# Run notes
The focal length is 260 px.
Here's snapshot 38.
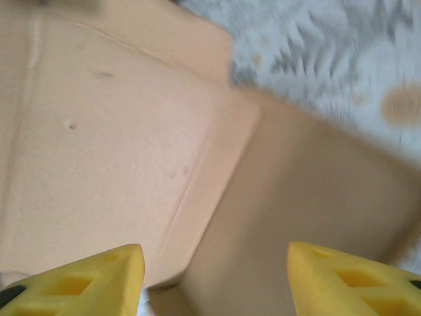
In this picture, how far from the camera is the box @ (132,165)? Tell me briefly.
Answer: 0.256 m from the camera.
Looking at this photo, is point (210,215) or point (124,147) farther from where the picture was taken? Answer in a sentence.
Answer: My answer is point (210,215).
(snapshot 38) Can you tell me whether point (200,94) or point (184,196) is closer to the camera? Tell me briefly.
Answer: Point (200,94), it seems.
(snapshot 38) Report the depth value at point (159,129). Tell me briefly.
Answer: Looks like 0.249 m.
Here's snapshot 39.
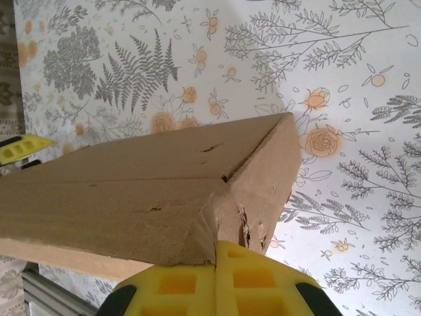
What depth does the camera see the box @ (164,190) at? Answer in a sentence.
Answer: That's 0.107 m.
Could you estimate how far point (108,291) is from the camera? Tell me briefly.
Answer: Roughly 0.427 m.
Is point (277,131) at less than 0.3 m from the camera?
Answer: yes
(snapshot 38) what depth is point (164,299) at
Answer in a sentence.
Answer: Point (164,299) sits about 0.322 m away.
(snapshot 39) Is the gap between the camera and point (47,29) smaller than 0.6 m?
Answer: yes
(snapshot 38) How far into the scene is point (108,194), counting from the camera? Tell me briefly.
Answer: Roughly 0.262 m from the viewpoint.
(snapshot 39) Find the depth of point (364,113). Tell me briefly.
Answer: 0.213 m.
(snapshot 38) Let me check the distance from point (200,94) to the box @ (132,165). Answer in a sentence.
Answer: That's roughly 0.097 m.
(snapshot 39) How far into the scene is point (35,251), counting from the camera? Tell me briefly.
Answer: Roughly 0.109 m.
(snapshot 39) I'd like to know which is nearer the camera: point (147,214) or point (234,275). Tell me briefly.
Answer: Looks like point (234,275).
